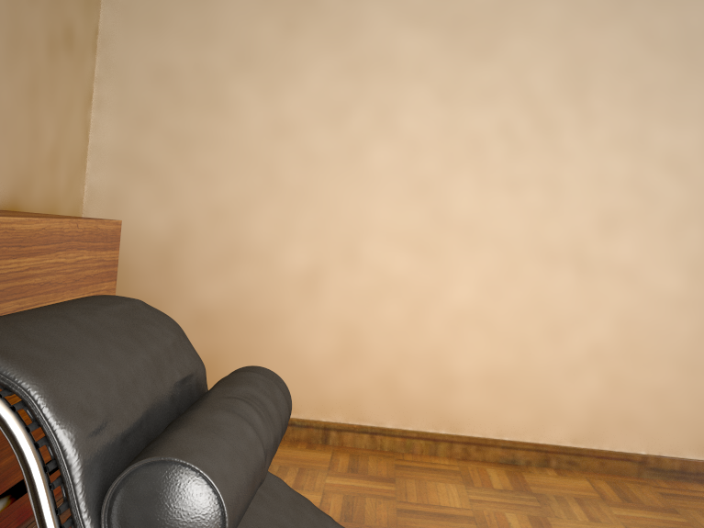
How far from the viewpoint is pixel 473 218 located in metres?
3.47

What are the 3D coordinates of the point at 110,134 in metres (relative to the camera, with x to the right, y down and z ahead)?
(-1.06, -0.57, 3.52)

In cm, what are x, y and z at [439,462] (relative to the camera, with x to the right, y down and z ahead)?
(36, 82, 343)

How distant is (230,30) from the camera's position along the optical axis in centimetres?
348

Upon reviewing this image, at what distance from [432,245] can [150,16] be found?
1.59 m

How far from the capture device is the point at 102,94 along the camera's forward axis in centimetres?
351

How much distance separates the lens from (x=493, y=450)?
11.5ft

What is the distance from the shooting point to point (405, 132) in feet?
11.4

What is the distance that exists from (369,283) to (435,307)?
30cm

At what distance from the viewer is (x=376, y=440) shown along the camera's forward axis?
3526mm

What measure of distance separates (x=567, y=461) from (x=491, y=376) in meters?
0.47

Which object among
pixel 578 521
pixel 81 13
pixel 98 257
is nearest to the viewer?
pixel 98 257

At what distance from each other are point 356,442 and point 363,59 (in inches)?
64.8

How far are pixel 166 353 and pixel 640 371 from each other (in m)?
2.74

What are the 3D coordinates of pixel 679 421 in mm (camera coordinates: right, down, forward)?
(1368, 656, 3481)

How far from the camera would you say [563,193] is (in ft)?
11.3

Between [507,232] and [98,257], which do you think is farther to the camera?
[507,232]

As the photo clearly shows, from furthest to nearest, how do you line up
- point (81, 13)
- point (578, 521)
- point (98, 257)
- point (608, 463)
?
point (608, 463)
point (81, 13)
point (578, 521)
point (98, 257)

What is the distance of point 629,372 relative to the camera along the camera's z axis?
3478mm

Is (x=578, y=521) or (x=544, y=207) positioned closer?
(x=578, y=521)

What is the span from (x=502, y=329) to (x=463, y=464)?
0.58 metres

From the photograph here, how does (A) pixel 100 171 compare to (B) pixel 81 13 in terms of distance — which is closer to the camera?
(B) pixel 81 13

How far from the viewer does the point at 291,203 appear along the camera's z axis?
350 centimetres
